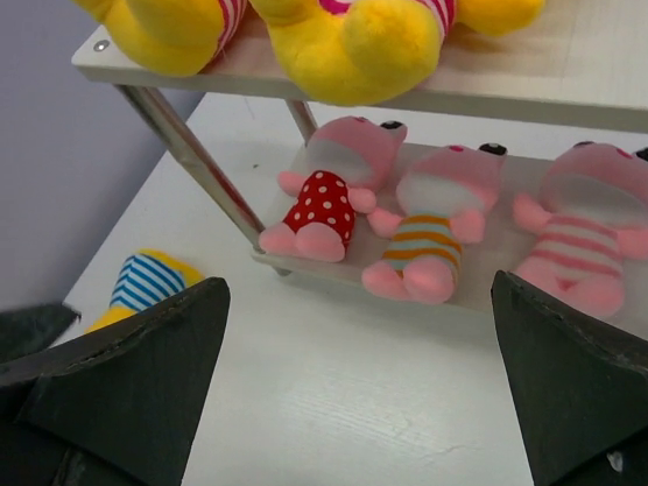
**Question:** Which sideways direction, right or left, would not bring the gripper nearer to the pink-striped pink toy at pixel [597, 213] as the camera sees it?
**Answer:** left

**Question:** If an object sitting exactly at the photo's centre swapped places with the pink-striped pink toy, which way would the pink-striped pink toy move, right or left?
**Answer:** left

